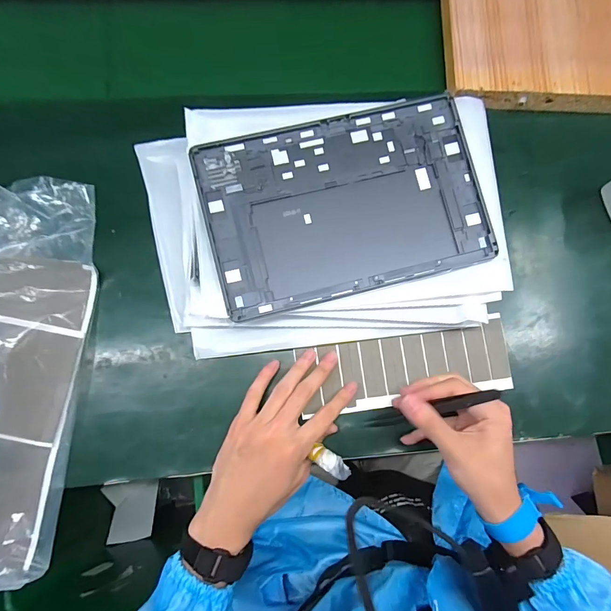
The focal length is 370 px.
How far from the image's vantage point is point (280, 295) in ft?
1.13

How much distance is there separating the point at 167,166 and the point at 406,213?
0.24 meters

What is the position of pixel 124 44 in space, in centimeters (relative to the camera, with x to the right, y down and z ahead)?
(-20.6, -29.9, 50.0)

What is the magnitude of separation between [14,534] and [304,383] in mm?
294

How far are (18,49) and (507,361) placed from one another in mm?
620

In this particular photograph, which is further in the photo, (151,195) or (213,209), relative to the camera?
(151,195)

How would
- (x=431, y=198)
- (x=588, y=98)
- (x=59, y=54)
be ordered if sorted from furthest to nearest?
(x=59, y=54) > (x=588, y=98) > (x=431, y=198)

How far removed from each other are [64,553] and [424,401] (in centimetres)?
68.2

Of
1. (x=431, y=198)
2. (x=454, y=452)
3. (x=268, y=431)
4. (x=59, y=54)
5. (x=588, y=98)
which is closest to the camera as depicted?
(x=454, y=452)

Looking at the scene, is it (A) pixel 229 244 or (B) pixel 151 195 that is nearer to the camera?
(A) pixel 229 244

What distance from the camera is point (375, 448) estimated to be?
346 millimetres

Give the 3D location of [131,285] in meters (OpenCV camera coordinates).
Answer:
(-0.167, -0.016, 0.387)

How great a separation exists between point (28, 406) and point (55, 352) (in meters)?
0.05

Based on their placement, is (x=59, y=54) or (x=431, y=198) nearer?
(x=431, y=198)

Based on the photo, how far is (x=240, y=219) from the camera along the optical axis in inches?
14.15

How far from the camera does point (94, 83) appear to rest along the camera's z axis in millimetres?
472

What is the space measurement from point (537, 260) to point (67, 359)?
48.5cm

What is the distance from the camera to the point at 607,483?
18.87 inches

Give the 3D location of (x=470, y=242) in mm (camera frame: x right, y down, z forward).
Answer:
(158, -58, 340)

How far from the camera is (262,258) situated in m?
0.35

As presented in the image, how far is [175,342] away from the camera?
0.38 m

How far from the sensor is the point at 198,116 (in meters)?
0.38

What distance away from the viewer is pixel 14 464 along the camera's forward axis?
34.6 cm
